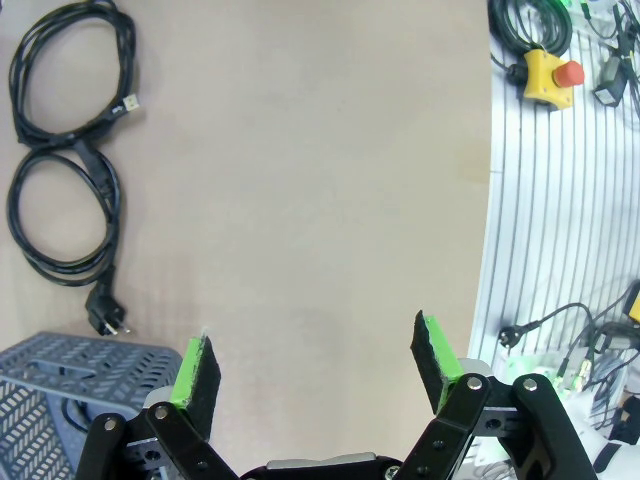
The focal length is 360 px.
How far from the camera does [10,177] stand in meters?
0.293

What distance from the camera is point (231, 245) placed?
326mm

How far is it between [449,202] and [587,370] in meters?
0.503

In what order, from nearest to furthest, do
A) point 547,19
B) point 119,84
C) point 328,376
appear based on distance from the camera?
point 119,84
point 328,376
point 547,19

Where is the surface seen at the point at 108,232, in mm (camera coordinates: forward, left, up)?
(297, 197, 12)

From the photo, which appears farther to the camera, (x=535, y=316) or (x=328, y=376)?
(x=535, y=316)

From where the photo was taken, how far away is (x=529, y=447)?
0.254ft

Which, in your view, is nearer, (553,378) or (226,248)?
(226,248)

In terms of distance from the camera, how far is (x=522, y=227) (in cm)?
49.9

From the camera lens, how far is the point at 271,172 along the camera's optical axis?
31.9cm

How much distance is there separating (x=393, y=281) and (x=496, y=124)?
0.314 m

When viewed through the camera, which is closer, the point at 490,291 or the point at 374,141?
the point at 374,141

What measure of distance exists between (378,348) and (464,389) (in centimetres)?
27.4

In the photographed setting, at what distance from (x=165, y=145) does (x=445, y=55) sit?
285mm

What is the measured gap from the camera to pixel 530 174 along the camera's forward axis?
19.19 inches

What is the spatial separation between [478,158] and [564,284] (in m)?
0.356

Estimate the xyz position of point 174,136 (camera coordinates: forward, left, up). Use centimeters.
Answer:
(30.6, 13.5, 10.0)

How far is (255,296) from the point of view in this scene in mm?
335

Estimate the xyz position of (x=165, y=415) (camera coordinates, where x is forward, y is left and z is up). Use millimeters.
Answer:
(85, 42, -46)

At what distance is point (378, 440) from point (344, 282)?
0.198 meters

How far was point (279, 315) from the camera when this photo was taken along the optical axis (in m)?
0.340

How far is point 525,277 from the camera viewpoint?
0.513 m

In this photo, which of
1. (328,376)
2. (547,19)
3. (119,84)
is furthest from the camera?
(547,19)
